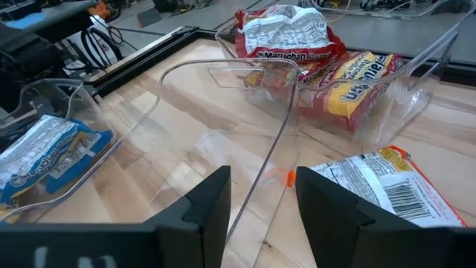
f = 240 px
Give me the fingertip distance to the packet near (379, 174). 5.9 in
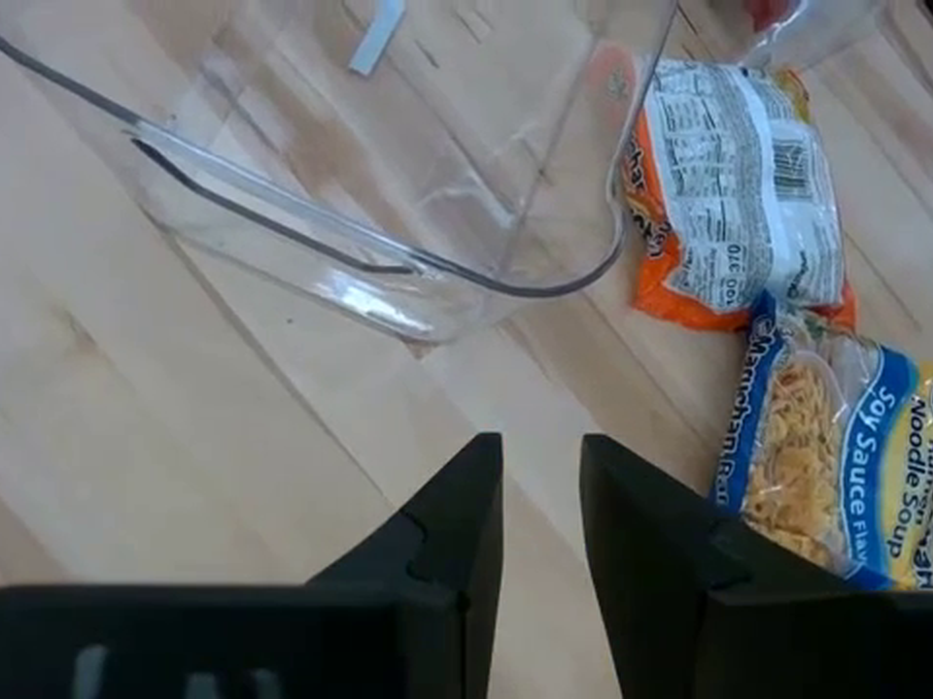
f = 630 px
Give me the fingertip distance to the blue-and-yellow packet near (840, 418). 8.2 in
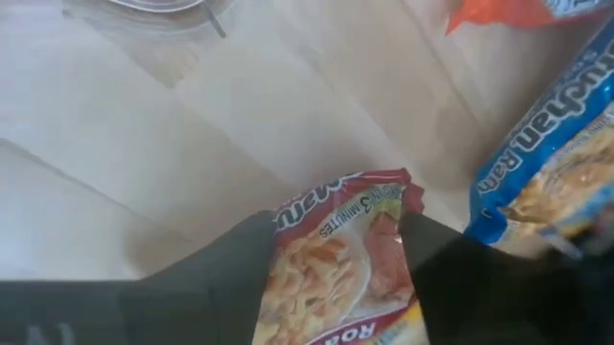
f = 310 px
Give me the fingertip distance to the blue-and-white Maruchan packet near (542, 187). 3.7 in
